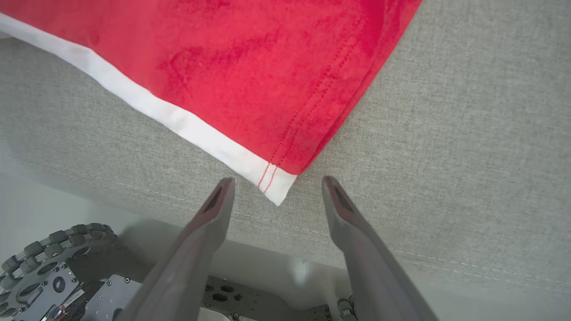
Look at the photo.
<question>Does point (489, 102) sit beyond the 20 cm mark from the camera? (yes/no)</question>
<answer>no</answer>
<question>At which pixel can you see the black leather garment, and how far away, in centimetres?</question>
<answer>not in the image</answer>
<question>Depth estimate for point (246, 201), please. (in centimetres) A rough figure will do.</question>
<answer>14 cm</answer>
